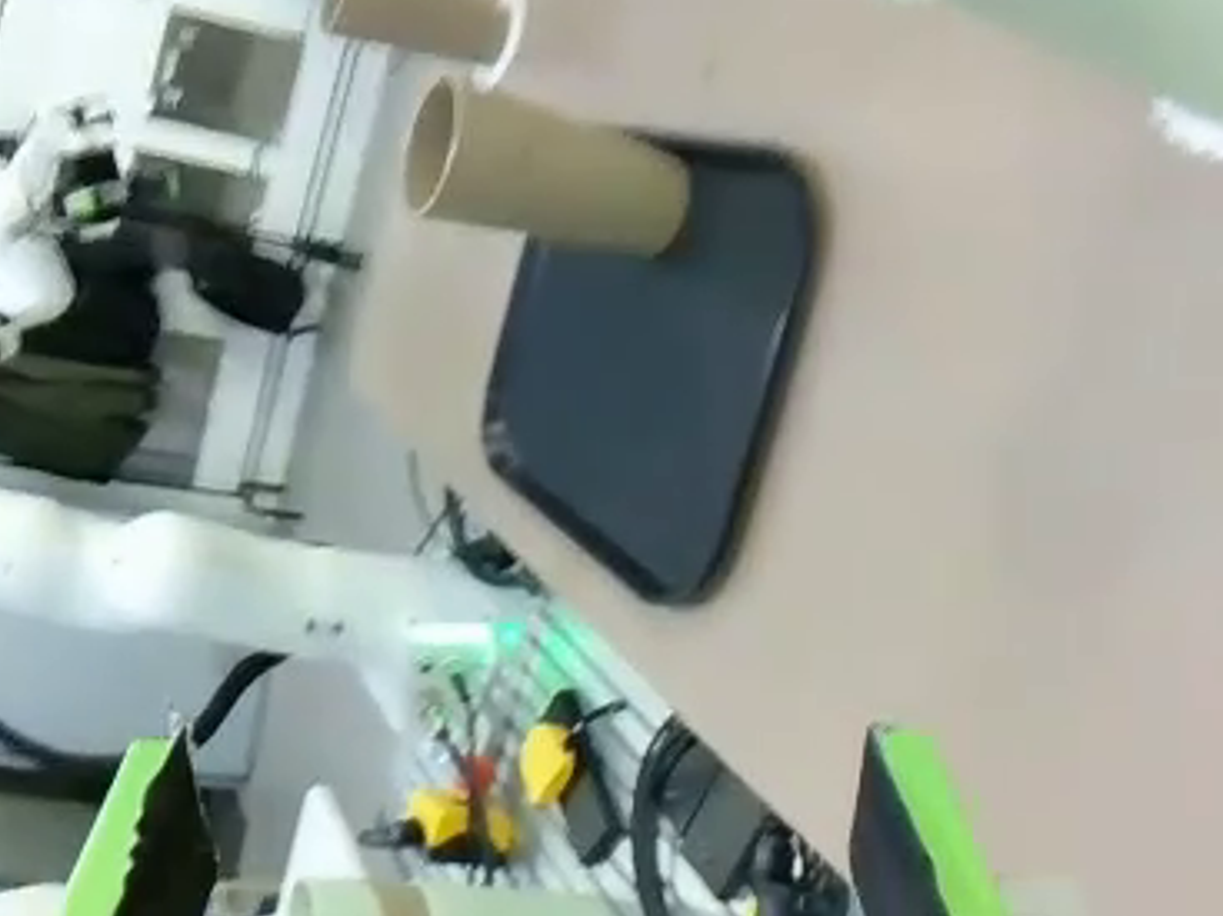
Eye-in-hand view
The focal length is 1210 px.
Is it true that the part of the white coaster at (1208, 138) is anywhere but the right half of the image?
No

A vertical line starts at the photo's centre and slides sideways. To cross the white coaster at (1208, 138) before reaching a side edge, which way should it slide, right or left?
Right

